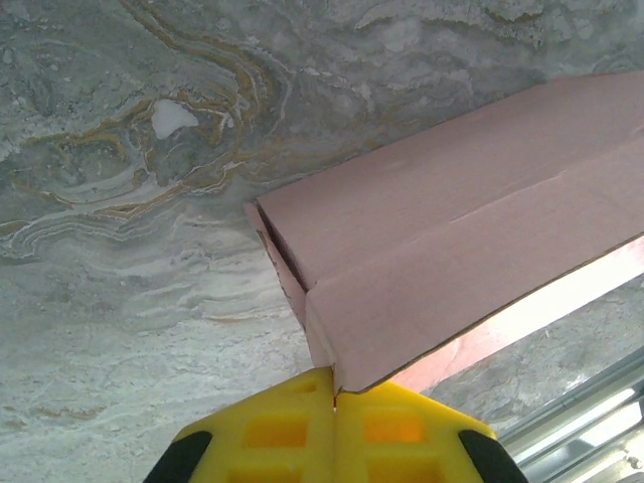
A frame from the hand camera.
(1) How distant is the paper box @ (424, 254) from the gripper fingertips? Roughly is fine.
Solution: 47mm
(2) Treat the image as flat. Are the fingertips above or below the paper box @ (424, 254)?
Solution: below
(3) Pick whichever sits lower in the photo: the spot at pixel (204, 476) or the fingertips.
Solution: the spot at pixel (204, 476)
